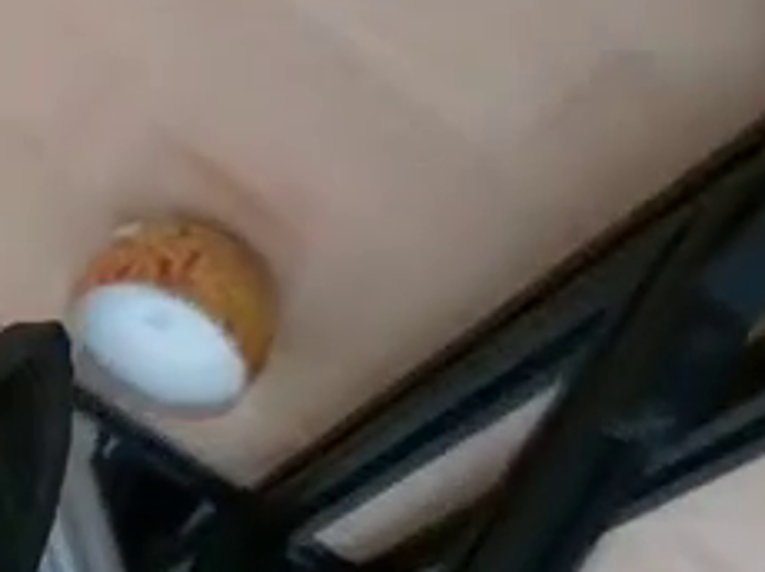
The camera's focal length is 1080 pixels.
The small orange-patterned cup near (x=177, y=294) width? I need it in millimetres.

I'd estimate 57 mm.

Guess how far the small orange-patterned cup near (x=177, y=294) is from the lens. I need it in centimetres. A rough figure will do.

30 cm from the camera.

